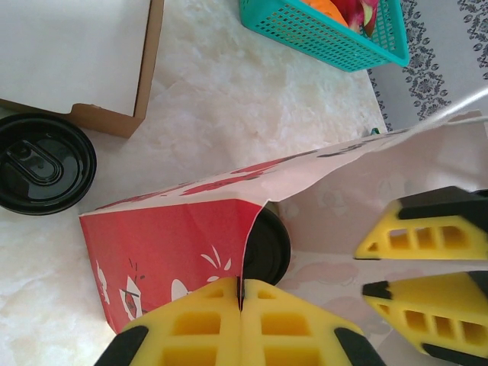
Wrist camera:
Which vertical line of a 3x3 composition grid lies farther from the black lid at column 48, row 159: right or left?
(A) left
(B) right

(B) right

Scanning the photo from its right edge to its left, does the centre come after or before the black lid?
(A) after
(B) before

(B) before

